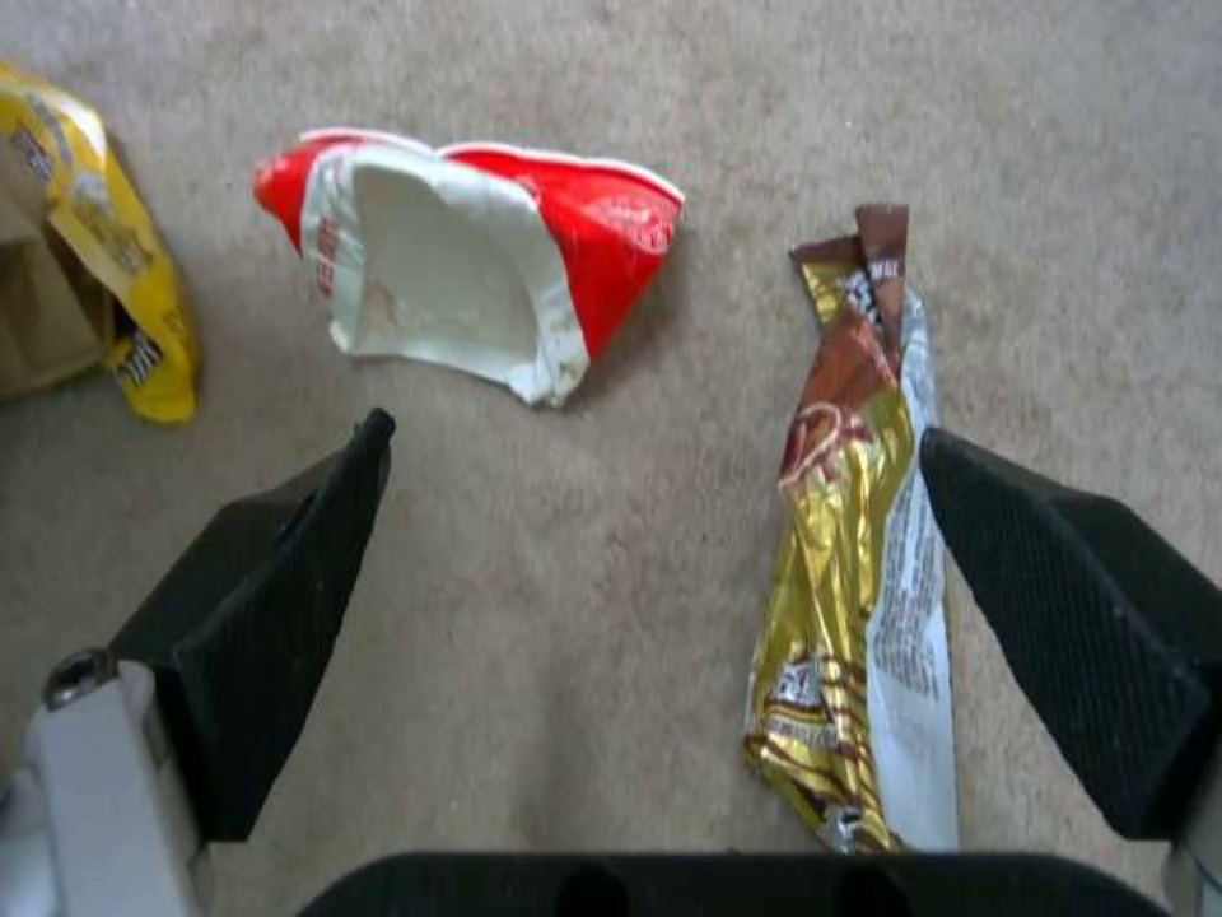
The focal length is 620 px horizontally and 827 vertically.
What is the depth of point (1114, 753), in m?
0.077
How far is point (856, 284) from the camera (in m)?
0.245
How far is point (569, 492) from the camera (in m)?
0.226
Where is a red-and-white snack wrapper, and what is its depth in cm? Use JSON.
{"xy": [494, 263], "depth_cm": 20.8}
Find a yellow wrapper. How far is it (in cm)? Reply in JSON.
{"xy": [96, 212], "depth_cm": 23.3}
